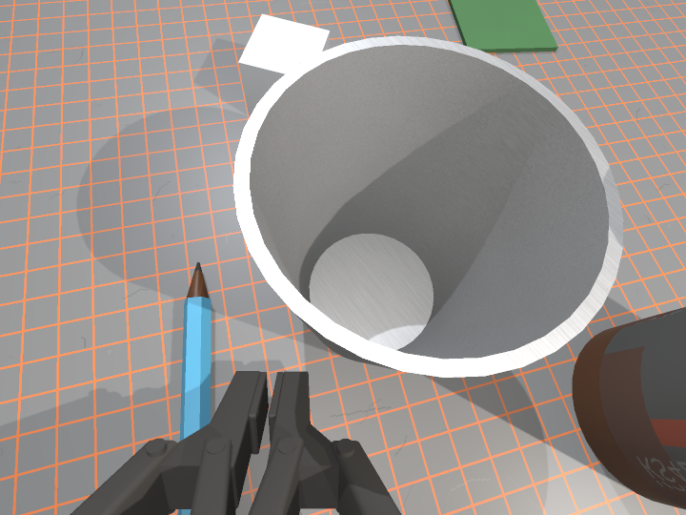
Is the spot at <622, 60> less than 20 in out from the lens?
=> Yes.
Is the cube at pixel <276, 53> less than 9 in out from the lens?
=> Yes.
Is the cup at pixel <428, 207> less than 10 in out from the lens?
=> Yes.
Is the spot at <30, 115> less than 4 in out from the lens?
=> No.
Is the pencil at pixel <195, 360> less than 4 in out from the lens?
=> No.
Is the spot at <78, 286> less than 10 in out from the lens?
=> Yes.
